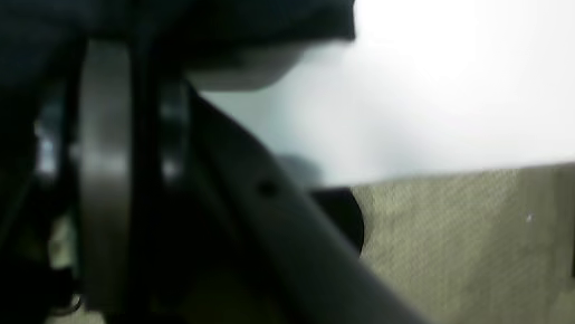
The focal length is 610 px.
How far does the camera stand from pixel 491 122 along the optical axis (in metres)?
0.17

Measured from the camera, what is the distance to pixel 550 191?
3.304ft

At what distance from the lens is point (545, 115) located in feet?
0.57

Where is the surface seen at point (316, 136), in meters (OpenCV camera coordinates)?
(0.006, -0.007, 0.165)

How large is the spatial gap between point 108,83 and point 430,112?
0.10m

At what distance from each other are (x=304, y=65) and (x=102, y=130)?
7.9 centimetres

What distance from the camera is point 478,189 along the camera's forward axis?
985 millimetres

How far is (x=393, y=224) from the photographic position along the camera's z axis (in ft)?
3.21

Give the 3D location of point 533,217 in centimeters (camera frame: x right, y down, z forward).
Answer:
(34.1, 7.9, 101.4)

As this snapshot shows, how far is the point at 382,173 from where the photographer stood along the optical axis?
0.559 ft

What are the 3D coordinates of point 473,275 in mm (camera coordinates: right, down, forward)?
(264, 168, 1025)

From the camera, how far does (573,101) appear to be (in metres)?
0.17

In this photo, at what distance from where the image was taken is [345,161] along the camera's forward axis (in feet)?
0.55

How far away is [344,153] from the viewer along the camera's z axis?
0.17 m
